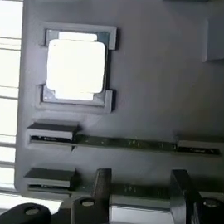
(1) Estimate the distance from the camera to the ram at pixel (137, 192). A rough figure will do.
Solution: Around 26 cm
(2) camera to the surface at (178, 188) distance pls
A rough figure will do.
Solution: Around 13 cm
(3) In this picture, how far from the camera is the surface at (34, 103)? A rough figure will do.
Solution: Around 26 cm
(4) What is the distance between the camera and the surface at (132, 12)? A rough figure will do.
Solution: Around 24 cm
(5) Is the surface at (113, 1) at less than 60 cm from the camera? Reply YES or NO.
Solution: YES
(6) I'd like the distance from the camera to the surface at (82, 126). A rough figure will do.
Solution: Around 26 cm
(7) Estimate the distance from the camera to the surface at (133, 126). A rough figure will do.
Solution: Around 25 cm
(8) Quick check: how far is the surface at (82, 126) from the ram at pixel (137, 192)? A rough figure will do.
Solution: Around 7 cm
